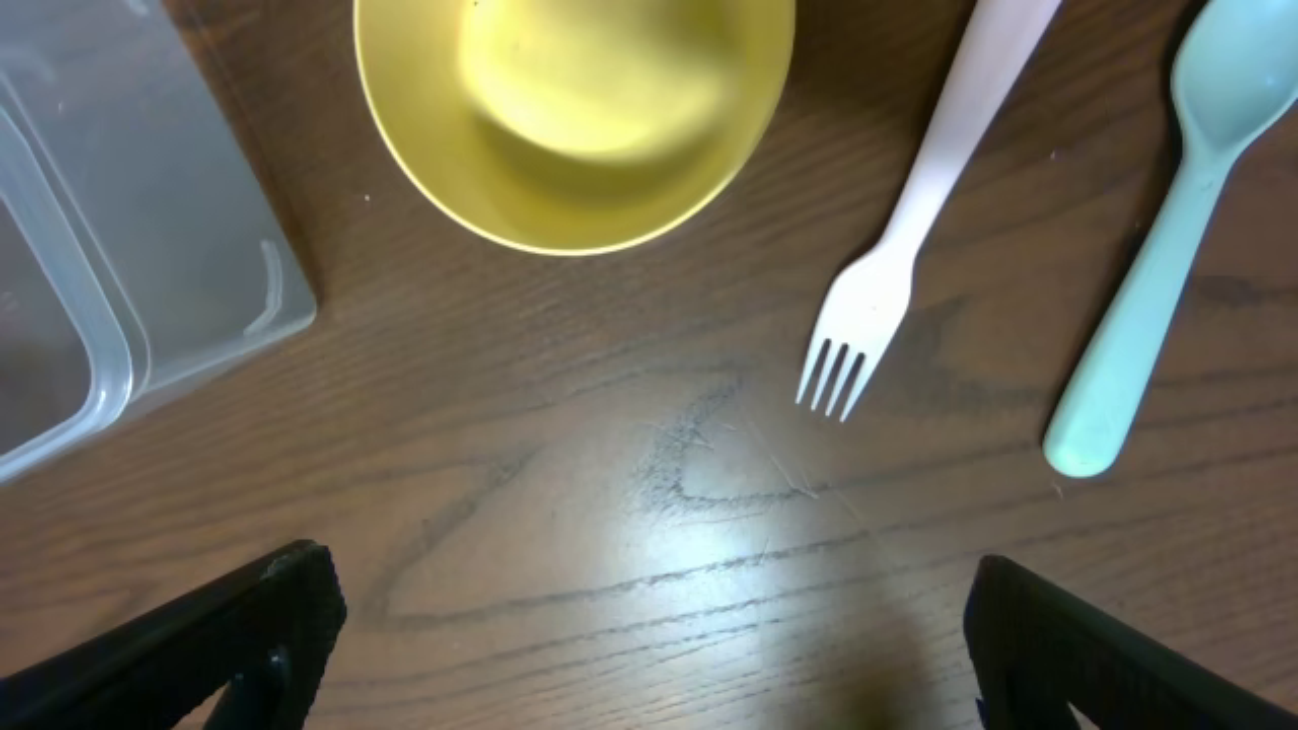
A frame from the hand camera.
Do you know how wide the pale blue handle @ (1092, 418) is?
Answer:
1.8 cm
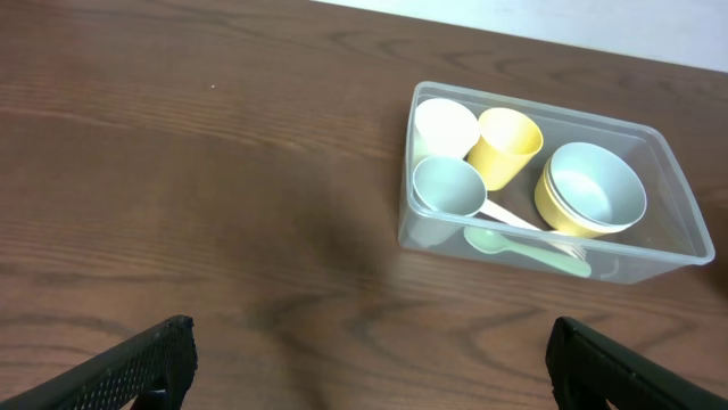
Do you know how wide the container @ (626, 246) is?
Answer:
19.7 cm
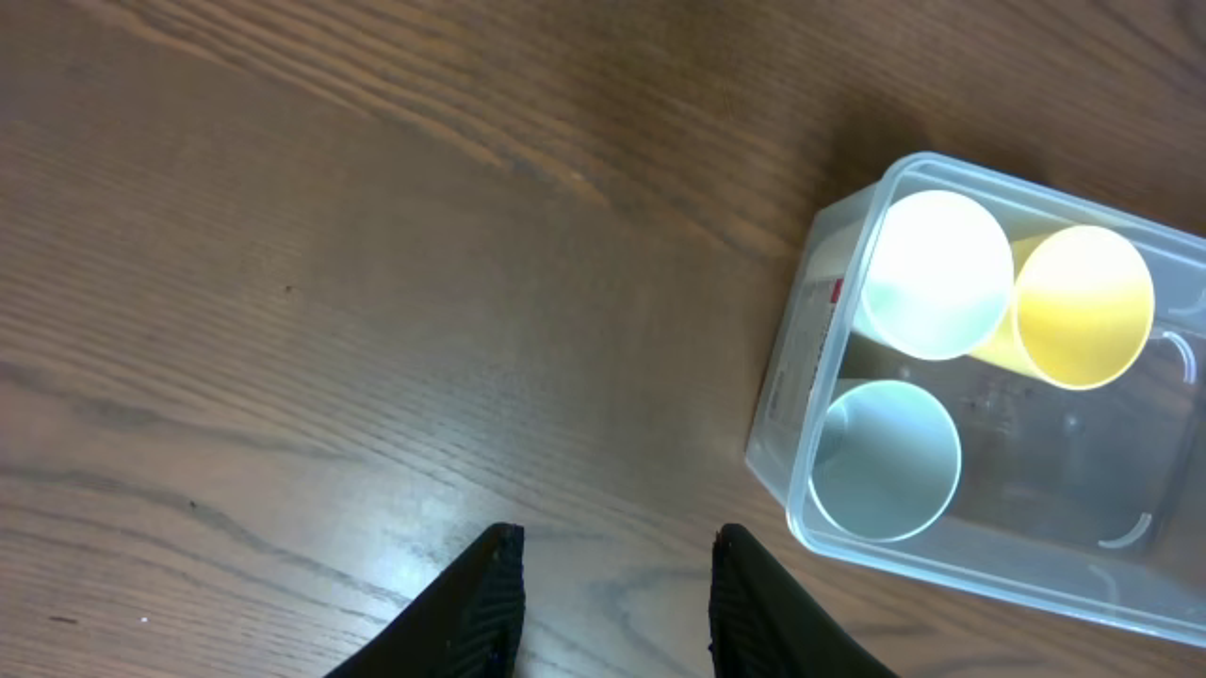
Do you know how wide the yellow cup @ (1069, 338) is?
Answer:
6.8 cm
